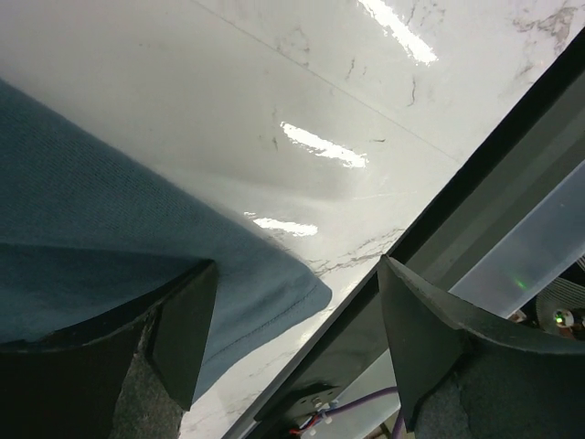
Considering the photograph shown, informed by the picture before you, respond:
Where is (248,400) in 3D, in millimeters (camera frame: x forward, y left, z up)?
(291, 41, -146)

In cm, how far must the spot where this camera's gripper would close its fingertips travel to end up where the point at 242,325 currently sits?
6.4

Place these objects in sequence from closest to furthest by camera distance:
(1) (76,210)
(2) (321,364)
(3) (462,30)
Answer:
1. (1) (76,210)
2. (3) (462,30)
3. (2) (321,364)

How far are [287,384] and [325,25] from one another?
0.293 meters

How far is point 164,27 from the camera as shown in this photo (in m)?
0.084

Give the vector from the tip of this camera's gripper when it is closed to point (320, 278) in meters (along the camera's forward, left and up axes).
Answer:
(0.060, -0.015, -0.015)

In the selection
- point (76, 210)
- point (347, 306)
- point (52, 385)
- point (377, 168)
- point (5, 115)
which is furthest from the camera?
point (347, 306)

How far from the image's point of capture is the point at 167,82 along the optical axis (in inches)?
3.66

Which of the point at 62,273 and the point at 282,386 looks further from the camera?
the point at 282,386

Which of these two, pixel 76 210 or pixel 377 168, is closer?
pixel 76 210

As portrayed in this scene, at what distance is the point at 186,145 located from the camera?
0.108 m

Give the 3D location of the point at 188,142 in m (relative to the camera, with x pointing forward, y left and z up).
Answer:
(0.108, 0.033, 0.024)

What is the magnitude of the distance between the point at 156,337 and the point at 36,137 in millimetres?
56

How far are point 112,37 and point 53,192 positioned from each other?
0.043 meters

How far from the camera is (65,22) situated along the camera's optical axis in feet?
0.244

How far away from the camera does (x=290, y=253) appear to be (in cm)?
17.6

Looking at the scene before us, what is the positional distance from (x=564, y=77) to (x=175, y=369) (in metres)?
0.237

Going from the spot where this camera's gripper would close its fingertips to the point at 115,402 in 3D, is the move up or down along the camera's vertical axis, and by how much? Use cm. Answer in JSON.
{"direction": "down", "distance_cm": 1.7}

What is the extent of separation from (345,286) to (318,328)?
0.159 feet

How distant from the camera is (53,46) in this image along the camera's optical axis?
3.00 inches

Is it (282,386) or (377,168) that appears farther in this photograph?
(282,386)

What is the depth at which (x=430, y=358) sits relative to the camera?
0.090 meters

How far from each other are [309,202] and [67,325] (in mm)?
103

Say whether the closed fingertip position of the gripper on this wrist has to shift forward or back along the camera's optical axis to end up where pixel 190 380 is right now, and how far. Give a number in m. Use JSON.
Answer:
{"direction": "back", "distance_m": 0.033}

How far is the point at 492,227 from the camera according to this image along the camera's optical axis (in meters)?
0.285

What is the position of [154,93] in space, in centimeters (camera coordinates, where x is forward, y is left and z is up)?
(9.3, 3.8, 3.3)

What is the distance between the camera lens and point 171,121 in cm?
10.0
